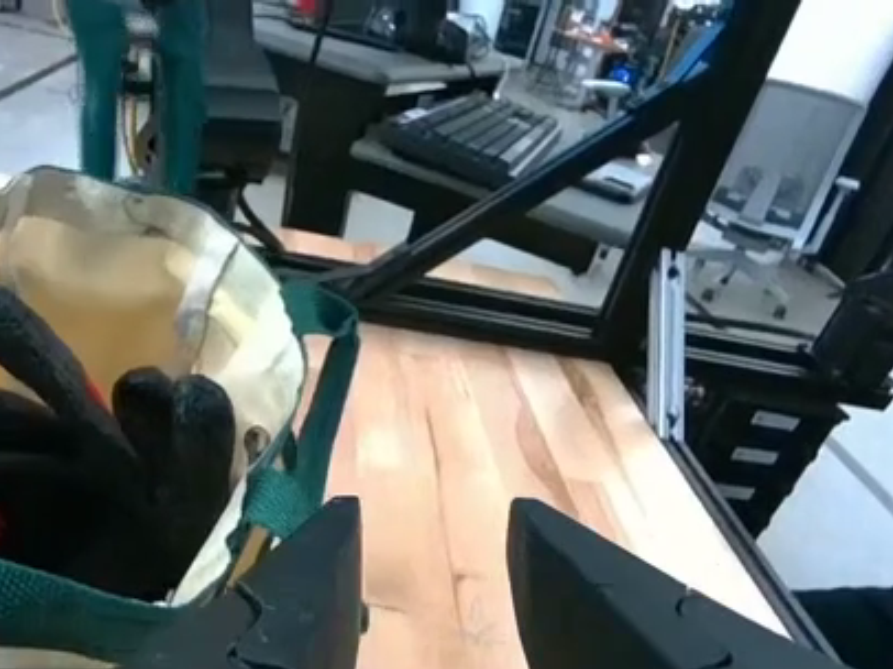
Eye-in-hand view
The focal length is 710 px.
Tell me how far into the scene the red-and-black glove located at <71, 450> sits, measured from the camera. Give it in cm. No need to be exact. Around 19 cm.
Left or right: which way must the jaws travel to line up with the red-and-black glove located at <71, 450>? Left.
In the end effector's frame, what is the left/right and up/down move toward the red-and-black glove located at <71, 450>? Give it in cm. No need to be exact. Left: 9 cm, down: 2 cm.
